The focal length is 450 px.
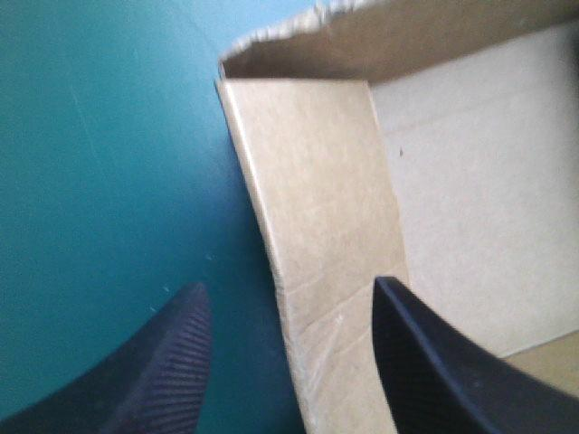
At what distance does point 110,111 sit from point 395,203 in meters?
0.169

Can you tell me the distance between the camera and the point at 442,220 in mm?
262

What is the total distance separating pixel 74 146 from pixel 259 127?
0.146 metres

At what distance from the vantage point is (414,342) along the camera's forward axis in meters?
0.086

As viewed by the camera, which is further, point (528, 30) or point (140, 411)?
point (528, 30)

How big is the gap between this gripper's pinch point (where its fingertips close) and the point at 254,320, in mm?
144

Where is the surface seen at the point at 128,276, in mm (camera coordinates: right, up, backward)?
(-89, -46, -253)

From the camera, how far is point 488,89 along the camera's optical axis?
0.860ft

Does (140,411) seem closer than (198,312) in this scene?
Yes

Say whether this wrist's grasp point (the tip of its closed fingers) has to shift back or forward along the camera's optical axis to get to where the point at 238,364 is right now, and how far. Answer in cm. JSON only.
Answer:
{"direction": "forward", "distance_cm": 13.6}

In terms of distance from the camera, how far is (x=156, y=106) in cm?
25.2

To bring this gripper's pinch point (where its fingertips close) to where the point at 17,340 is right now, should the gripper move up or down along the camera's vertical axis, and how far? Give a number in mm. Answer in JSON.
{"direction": "down", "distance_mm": 49}

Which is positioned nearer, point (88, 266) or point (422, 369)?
point (422, 369)

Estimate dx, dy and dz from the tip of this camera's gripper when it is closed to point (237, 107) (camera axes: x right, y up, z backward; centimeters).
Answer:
(-1.7, 6.0, -2.3)

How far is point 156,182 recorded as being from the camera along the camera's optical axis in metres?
0.253

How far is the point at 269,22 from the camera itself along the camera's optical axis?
0.255m

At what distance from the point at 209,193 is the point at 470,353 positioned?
193 mm

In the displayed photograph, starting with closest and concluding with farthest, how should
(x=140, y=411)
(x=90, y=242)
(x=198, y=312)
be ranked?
(x=140, y=411) < (x=198, y=312) < (x=90, y=242)

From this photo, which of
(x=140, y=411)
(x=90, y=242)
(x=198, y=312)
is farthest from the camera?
(x=90, y=242)

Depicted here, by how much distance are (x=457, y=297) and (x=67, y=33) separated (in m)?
0.266

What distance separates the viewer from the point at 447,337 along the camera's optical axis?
85 mm

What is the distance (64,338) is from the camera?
0.822 ft

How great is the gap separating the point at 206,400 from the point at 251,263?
81 millimetres

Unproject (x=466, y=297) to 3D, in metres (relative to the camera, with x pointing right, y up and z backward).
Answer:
(0.105, -0.060, -0.263)

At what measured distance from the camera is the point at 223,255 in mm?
256

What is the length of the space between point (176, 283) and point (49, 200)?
84 millimetres

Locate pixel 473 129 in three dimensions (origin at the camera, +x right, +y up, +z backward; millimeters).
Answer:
(109, 38, -262)
